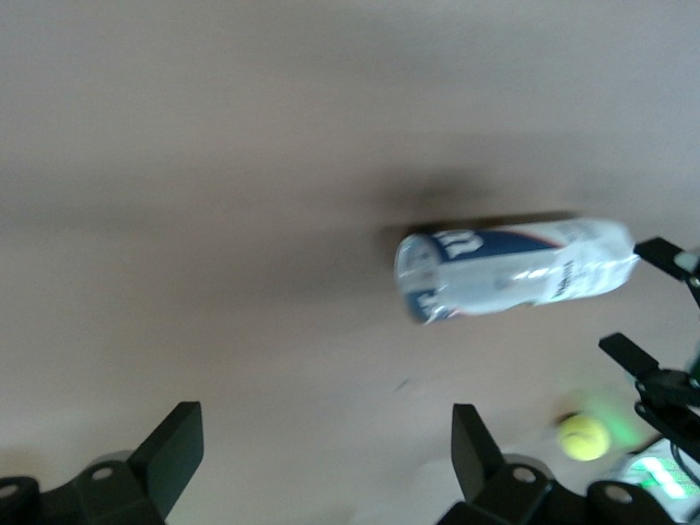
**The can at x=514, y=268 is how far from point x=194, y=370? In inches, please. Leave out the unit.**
11.6

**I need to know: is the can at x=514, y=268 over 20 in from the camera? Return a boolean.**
false

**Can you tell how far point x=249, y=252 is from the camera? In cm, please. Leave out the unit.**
33.8

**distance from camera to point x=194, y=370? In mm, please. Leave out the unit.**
386

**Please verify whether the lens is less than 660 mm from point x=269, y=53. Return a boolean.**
true

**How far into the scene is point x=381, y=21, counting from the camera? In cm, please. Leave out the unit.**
27.4

